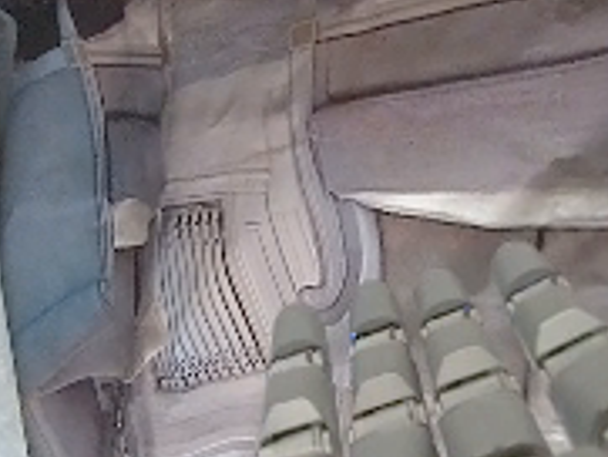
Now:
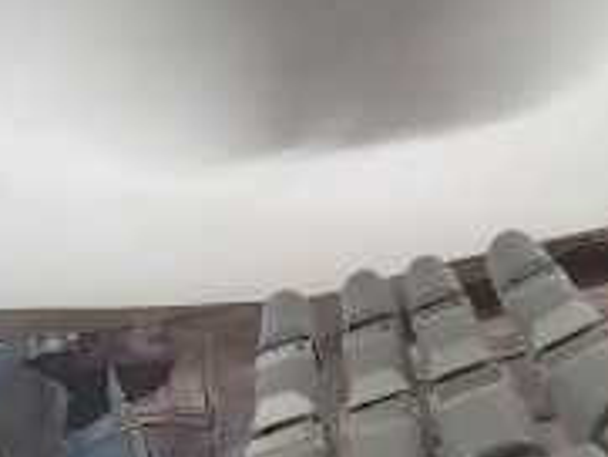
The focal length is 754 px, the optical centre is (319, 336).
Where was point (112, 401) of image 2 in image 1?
[63, 34]
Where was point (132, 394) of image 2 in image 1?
[85, 29]
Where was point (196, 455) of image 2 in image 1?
[148, 97]
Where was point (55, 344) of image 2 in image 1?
out of view
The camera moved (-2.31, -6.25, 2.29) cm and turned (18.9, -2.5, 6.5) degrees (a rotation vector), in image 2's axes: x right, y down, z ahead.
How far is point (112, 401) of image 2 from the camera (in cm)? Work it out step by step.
In image 1: (63, 34)
Lens distortion: small, but non-square pixels can throw off triangulation
Estimated depth ≈ 96.7 cm
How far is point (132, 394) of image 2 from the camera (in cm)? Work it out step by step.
In image 1: (85, 29)
Lens distortion: small, but non-square pixels can throw off triangulation
Estimated depth ≈ 96.8 cm
